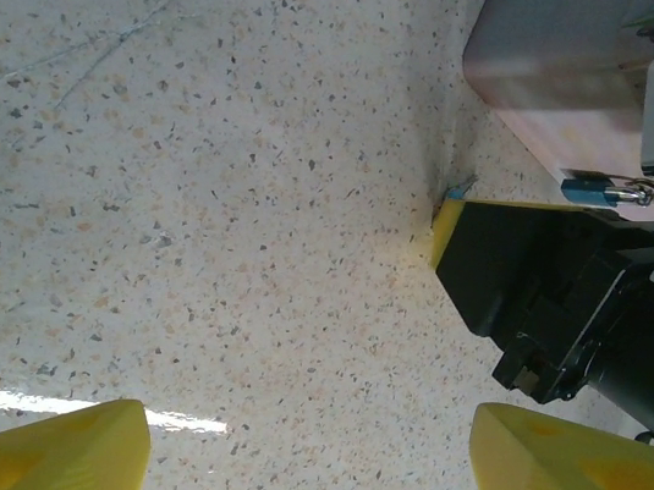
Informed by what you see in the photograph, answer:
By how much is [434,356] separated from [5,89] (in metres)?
0.236

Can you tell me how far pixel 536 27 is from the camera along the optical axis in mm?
215

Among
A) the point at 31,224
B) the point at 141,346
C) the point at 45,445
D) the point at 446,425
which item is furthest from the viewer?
the point at 446,425

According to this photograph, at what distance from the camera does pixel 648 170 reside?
0.572 feet

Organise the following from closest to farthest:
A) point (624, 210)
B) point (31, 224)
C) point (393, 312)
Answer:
point (31, 224), point (393, 312), point (624, 210)

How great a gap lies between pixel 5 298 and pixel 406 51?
0.188 metres

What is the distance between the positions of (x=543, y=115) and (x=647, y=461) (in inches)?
8.39

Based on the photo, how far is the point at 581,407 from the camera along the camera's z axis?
1.352 feet

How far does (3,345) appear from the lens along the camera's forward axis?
14.0 cm

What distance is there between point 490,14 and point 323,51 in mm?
101

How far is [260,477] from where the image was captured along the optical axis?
212 millimetres

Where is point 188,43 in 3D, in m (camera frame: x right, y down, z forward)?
(-0.047, -0.068, 0.159)

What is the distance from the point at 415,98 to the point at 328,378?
0.139 m

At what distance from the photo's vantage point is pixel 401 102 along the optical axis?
8.75 inches

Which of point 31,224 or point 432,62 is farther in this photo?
point 432,62

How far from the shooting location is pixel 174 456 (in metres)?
0.184

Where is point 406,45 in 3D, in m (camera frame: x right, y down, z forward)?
(0.036, -0.090, 0.218)

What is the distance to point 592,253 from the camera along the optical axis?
0.555 feet

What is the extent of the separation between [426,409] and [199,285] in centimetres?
16.7

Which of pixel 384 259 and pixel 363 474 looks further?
pixel 363 474

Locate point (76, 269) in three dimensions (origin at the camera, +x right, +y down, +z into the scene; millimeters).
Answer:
(-81, 8, 150)

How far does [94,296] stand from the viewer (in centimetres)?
15.5

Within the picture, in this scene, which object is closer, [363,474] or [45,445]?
[45,445]
